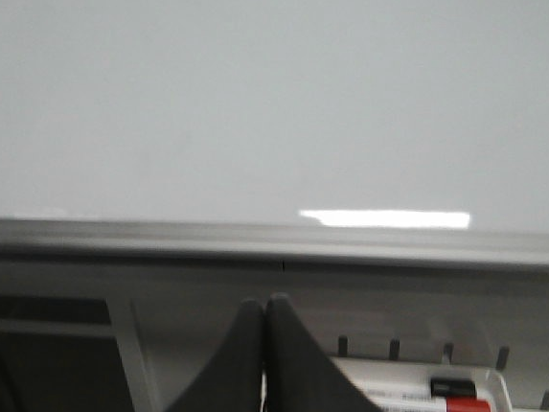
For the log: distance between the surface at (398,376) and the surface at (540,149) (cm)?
roughly 20 centimetres
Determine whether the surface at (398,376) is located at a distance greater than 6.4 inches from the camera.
yep
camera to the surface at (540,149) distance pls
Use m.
roughly 0.27 metres
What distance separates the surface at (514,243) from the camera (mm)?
roughly 272 millimetres
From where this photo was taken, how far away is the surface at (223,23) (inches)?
roughly 12 inches
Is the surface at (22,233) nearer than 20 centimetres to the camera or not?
nope
